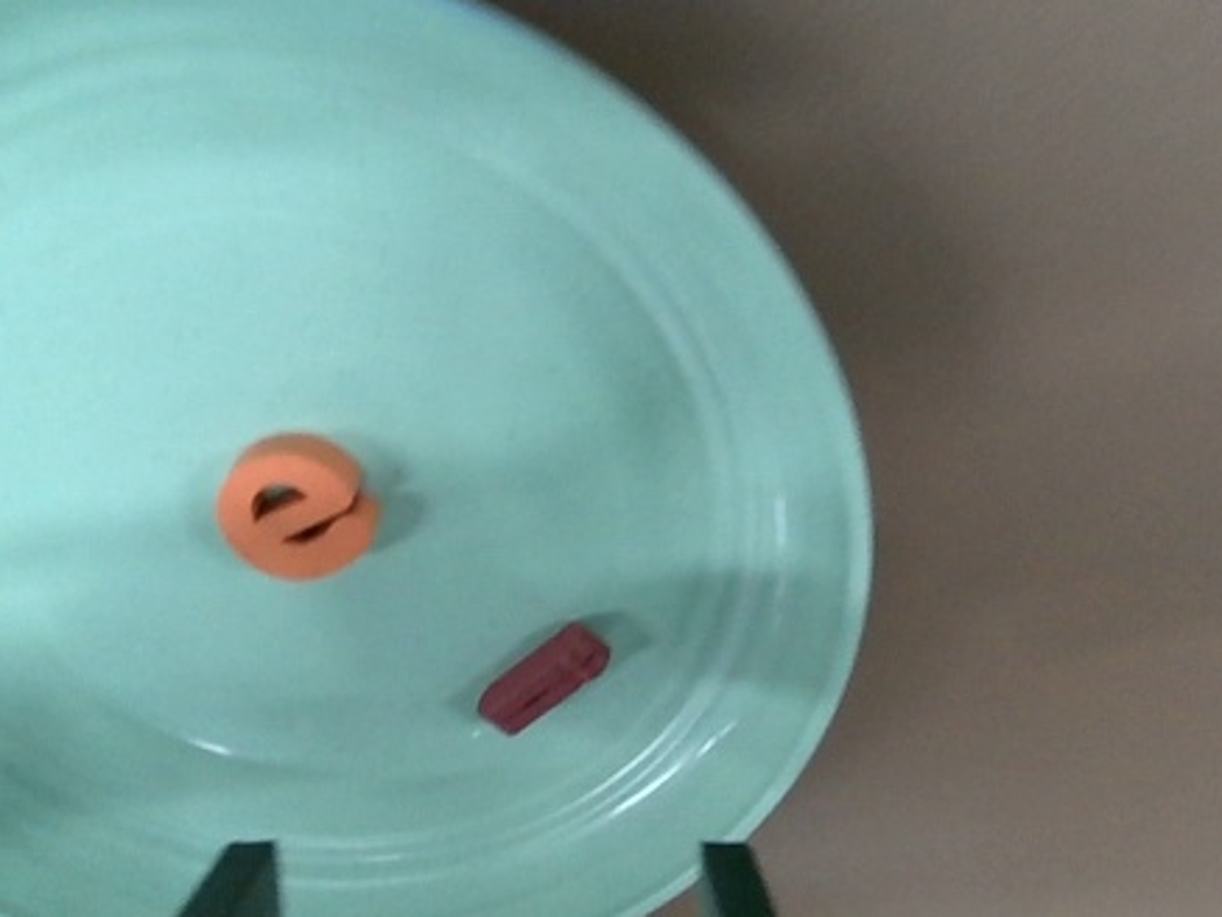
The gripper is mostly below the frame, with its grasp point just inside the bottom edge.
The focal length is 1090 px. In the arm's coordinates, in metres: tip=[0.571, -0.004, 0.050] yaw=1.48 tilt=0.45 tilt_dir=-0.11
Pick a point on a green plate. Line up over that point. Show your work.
Green plate: pixel (74, 216)
Going straight down, the gripper lands at: (503, 681)
Error right in the picture ≈ -0.062 m
Error up in the picture ≈ 0.090 m
Picture right, in the arm's axes = (cos(yaw), sin(yaw)) = (cos(1.48), sin(1.48)) = (0.091, 0.996)
Picture up, in the arm's axes = (-sin(yaw), cos(yaw)) = (-0.996, 0.091)
Move = error right * picture right + error up * picture up = -0.062 * (0.091, 0.996) + 0.090 * (-0.996, 0.091) = (-0.095, -0.054) m
Target = tip + move = (0.571, -0.004) + (-0.095, -0.054) = (0.476, -0.058) m
Distance to move = sqrt((-0.095)^2 + (-0.054)^2) = 0.109 m
Lined up before the move (within 0.02 m)? 0.109 >= 0.02, so no
